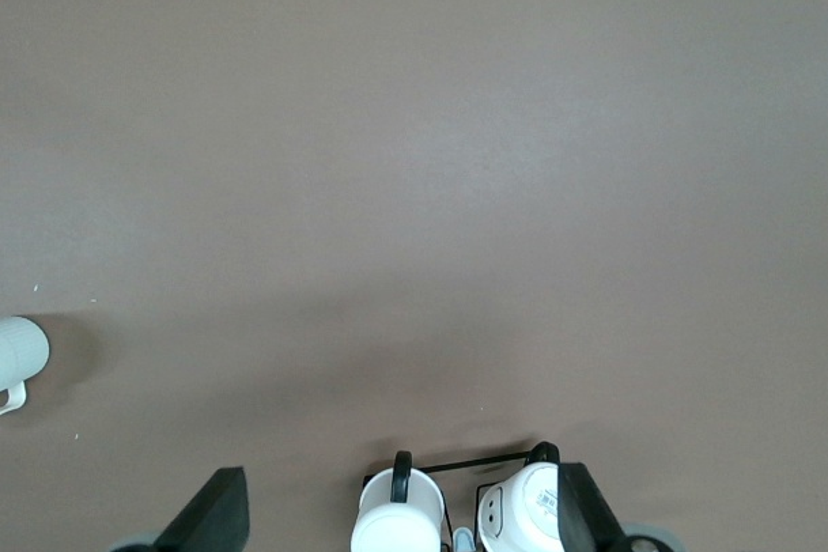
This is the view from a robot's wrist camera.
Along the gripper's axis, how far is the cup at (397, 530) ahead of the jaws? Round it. Approx. 31 centimeters.
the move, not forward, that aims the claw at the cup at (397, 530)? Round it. Shift it 3 centimeters to the left and 21 centimeters down.
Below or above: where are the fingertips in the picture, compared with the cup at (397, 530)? In the picture, the fingertips are above the cup at (397, 530).
